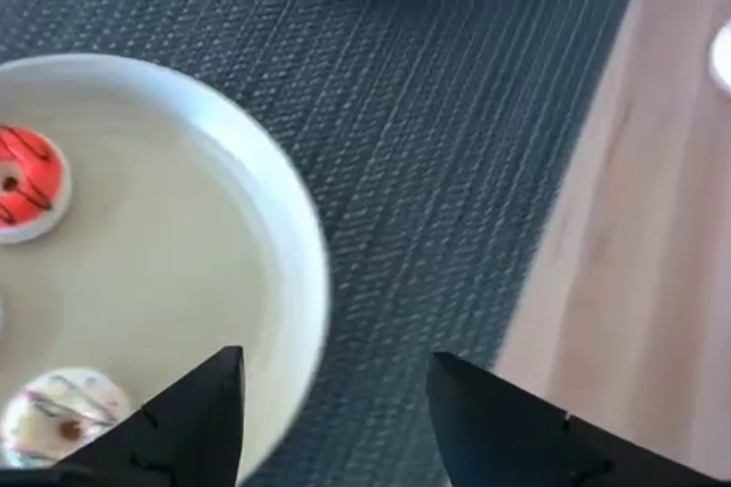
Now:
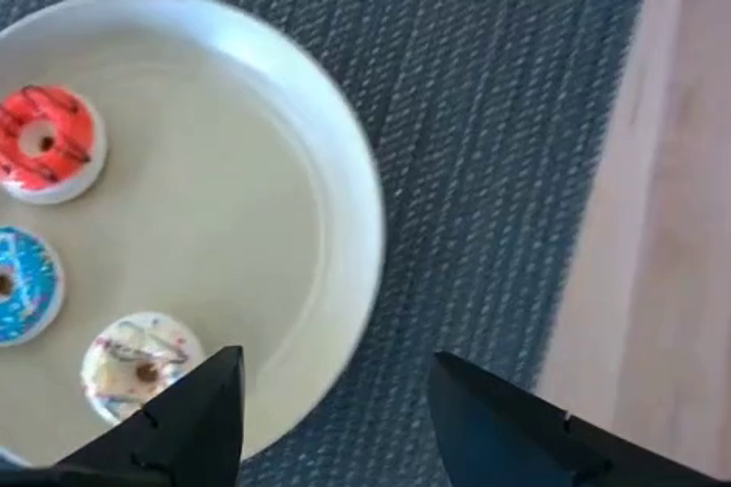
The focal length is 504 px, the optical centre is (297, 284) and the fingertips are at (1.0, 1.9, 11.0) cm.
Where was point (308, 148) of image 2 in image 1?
[265, 227]
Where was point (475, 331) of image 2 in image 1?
[399, 426]
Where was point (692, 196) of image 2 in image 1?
[599, 328]
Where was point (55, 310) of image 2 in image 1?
out of view
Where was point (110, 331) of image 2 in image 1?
[40, 383]
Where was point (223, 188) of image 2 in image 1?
[179, 256]
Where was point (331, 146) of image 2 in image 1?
[289, 234]
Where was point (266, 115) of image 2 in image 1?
[230, 193]
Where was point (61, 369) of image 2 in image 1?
out of view
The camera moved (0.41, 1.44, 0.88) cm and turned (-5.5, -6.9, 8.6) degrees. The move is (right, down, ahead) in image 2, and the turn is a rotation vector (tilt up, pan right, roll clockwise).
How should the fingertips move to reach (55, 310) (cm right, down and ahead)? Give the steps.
Same point in image 1: out of view, so can't triangulate
Estimated depth ≈ 21.6 cm
Right of the camera = (x − centre x) × depth / focal length = (55 − 297) × 21.6 / 504 = -10.4 cm
Down from the camera = (y − centre y) × depth / focal length = (310 − 284) × 21.6 / 504 = 1.1 cm
Offset = (right, down, depth) − fingertips = (-10.4, 1.1, 21.6) − (1.0, 1.9, 11.0) = (-11.4, -0.8, 10.6) cm
Would the fingertips close on that exact spot? no
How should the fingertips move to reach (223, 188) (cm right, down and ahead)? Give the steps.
Same point in image 1: (179, 256)
Lens distortion: small
Without the rotation = (179, 256) rotated by (5.5, 6.9, -8.6) degrees = (234, 222)
Disparity in y = 222 − 188 = 34 px
Pixels from centre = 222 − 284 = -62 px
Depth = (focal length × move down − pixels from centre × move ahead) / disparity = (504 × 1.44 − (-62) × 0.88) / 34 = (725.76 − (-54.56)) / 34 = 780.32 / 34 = 23.0 cm
Right of the camera = (x − centre x) × depth / focal length = (223 − 297) × 23.0 / 504 = -3.4 cm
Down from the camera = (y − centre y) × depth / focal length = (188 − 284) × 23.0 / 504 = -4.4 cm
Offset = (right, down, depth) − fingertips = (-3.4, -4.4, 23.0) − (1.0, 1.9, 11.0) = (-4.4, -6.3, 12.0) cm
Would the fingertips close on that exact spot? no
